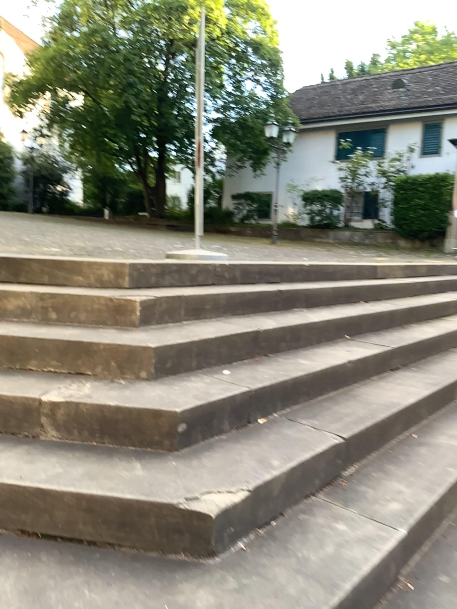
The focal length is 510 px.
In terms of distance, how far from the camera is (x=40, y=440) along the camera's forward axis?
1777mm

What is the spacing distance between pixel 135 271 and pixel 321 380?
1.17m

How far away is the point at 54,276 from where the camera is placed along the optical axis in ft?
9.16

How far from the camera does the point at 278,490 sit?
162 centimetres

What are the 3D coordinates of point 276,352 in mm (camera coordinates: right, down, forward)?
(258, 289, 2715)

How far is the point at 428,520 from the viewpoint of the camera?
1883 millimetres

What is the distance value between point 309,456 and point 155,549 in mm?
599

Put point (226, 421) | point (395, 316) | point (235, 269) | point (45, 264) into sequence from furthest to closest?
point (395, 316), point (235, 269), point (45, 264), point (226, 421)

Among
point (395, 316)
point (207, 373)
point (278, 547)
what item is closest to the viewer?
point (278, 547)

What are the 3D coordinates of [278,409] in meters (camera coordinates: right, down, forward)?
(0.22, 0.48, 2.20)

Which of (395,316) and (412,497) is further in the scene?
(395,316)

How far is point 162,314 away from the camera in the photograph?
2.61m

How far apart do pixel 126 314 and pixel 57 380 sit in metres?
0.60

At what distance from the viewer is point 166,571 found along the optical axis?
53.3 inches

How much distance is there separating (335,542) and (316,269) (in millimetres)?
2857

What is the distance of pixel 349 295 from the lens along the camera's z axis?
13.4 ft

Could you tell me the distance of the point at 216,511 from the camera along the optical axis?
1434mm

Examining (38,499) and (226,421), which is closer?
(38,499)

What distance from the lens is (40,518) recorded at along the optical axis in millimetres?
1480

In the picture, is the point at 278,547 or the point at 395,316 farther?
the point at 395,316

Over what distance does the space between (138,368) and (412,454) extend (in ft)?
4.06

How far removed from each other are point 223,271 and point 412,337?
1456 mm

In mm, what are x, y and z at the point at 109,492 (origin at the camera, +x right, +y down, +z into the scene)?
(-334, 552, 1445)
